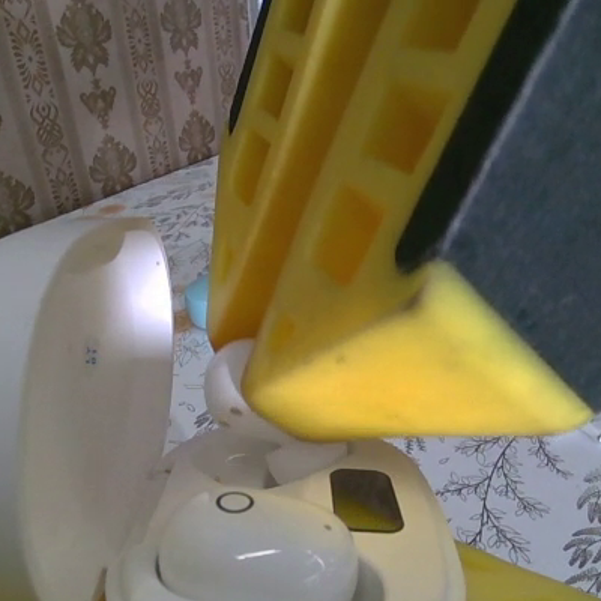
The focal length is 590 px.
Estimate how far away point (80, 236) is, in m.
0.057
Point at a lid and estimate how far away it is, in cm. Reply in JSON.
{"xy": [42, 316], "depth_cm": 5.0}
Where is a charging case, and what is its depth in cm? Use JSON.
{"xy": [56, 489], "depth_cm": 5.3}
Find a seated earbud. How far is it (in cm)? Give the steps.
Position in the image: (272, 556)
Edge pixels: (168, 524), (355, 585)
Size in pixels = sqrt((355 - 168)^2 + (585 - 524)^2) = 197 px
Physical size: about 2.0 cm
Distance from the camera = focal length * physical size / size in pixels = 590 * 2.0 / 197 = 6.0 cm
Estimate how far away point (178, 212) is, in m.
0.598
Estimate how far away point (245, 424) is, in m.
0.082
